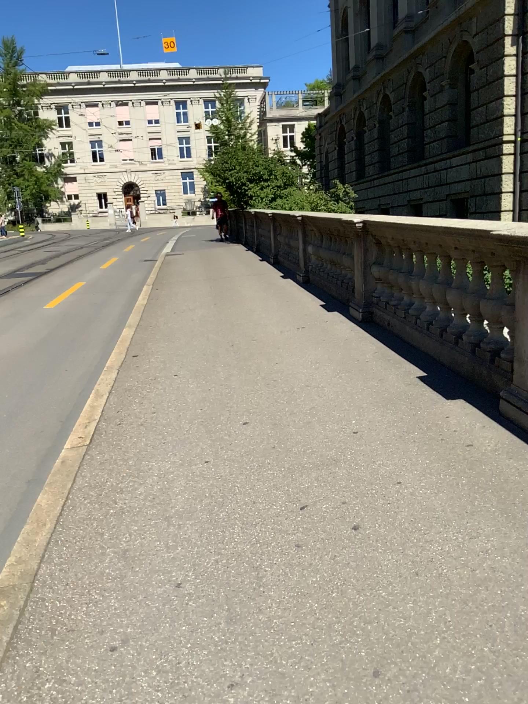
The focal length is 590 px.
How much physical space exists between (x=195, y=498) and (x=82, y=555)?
601mm

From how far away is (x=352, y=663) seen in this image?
5.79 ft

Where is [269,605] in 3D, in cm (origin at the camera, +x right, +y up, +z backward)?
(2, -89, -205)

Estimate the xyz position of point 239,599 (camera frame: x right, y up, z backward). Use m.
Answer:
(-0.09, -0.89, -2.09)

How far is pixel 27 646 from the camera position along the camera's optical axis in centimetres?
196

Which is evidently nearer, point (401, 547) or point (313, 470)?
point (401, 547)

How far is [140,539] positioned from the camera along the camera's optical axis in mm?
2518

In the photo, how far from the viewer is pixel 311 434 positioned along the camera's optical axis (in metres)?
3.47

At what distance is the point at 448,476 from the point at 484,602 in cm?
87

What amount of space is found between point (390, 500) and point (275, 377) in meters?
2.05

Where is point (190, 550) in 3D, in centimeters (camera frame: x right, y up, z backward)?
(-31, -82, -241)

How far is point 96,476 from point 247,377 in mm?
1691

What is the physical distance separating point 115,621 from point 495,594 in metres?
1.31

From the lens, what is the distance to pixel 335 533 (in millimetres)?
2436

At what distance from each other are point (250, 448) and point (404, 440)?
0.86m

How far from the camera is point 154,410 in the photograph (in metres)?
4.07

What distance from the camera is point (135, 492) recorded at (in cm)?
295

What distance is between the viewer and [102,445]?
142 inches

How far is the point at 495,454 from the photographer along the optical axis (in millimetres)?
2943
